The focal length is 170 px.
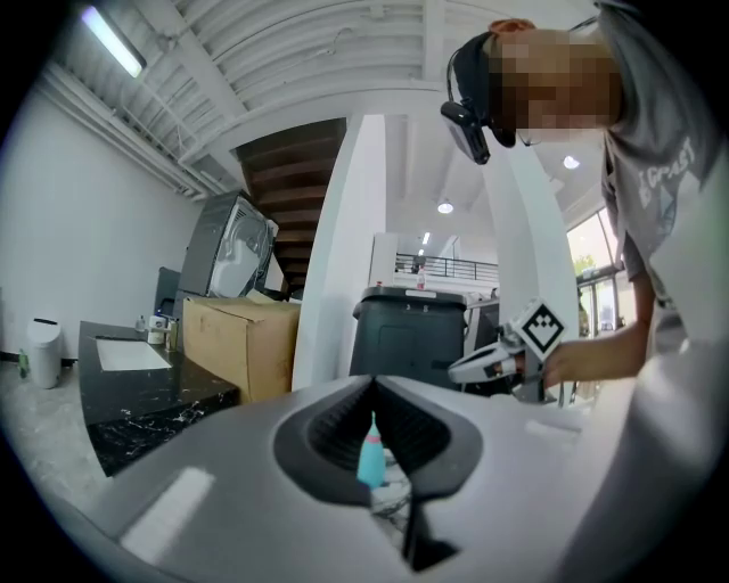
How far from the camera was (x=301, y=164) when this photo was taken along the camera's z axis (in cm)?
153.0

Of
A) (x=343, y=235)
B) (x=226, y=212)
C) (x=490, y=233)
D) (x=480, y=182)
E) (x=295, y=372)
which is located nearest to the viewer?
(x=295, y=372)

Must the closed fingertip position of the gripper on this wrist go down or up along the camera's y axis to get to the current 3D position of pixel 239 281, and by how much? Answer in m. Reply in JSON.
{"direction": "up", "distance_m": 0.125}

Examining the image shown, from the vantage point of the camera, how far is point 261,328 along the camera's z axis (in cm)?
53.9

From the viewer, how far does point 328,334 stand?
2.693 feet

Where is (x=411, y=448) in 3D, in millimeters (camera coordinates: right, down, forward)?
(23, 80, 67)

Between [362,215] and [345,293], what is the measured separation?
68.6 centimetres

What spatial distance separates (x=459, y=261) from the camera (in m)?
6.042

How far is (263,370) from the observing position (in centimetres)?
55.4

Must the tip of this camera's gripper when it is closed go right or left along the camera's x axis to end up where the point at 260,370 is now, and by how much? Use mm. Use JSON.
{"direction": "left", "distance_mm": 400}

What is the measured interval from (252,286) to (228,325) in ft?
3.059

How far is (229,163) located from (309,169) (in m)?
1.017

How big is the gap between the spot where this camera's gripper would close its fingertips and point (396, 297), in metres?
0.639

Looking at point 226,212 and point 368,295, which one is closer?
point 368,295

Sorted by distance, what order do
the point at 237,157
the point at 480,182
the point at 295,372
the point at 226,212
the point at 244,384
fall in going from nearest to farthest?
the point at 244,384, the point at 295,372, the point at 226,212, the point at 237,157, the point at 480,182

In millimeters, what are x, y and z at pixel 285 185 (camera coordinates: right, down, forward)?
(-945, -1232, 1692)

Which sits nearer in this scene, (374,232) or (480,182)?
(374,232)

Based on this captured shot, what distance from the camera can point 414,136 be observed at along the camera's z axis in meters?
3.977

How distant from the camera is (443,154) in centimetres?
429.0

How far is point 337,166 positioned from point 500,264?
3.306ft

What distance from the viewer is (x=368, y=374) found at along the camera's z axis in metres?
0.723

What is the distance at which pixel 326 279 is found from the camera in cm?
74.8

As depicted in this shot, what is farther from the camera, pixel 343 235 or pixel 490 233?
pixel 490 233

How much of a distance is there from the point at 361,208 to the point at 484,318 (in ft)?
3.739

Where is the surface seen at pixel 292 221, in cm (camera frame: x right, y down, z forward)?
(-92.4, -86.4, 193.9)

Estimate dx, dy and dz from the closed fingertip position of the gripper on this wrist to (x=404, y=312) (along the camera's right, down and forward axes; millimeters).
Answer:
(162, 43, 642)

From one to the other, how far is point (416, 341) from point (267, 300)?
96.7 cm
